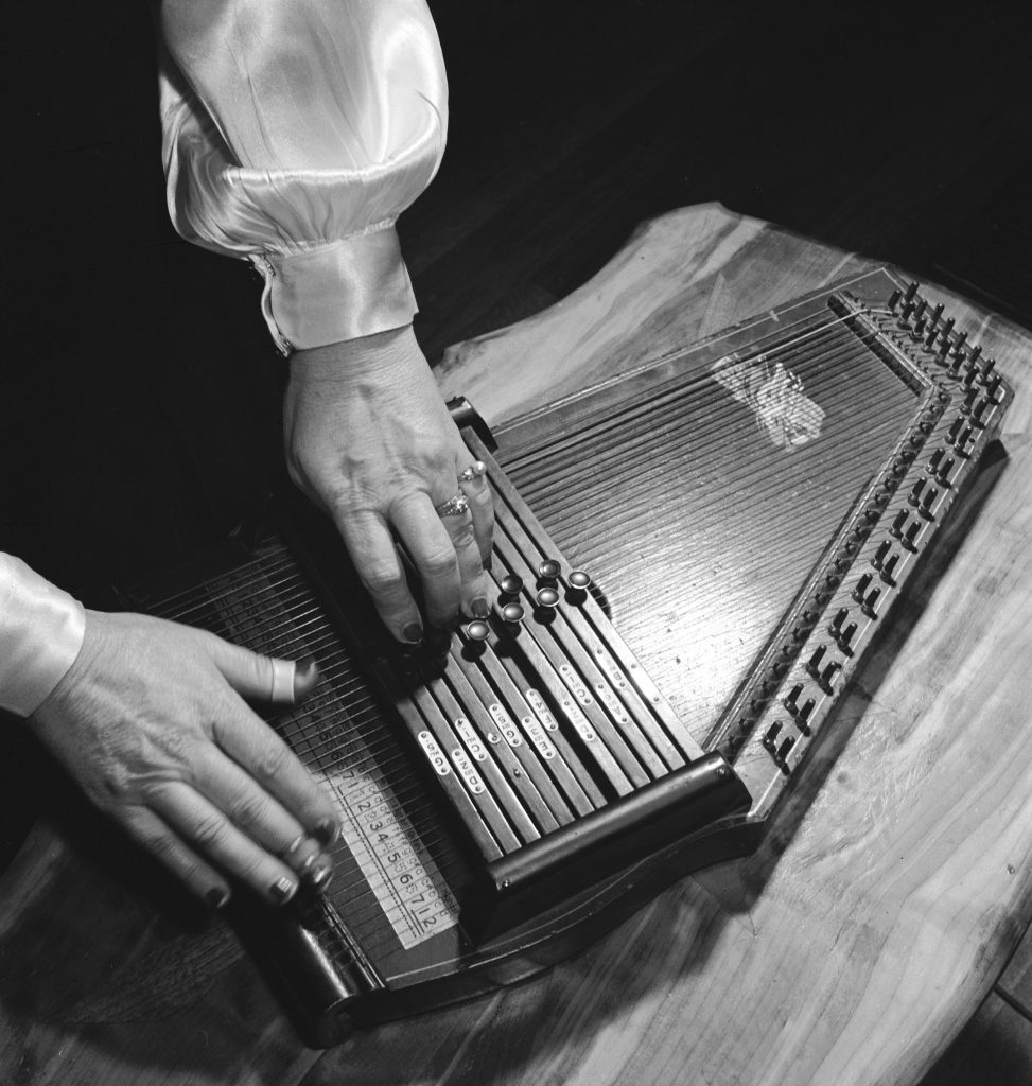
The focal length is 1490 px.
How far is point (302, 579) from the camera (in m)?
0.848
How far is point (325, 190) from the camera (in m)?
0.783
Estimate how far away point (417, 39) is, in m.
0.811
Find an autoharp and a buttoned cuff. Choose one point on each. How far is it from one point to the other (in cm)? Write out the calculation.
Autoharp: at (608, 647), depth ≈ 82.1 cm
Buttoned cuff: at (335, 291), depth ≈ 80.5 cm
Gap in the image plane ≈ 24.3 cm
Depth gap = 82.1 - 80.5 = 1.6 cm
Distance = √(gap in the image plane² + depth gap²) = √(24.3² + 1.6²) = 24.4 cm
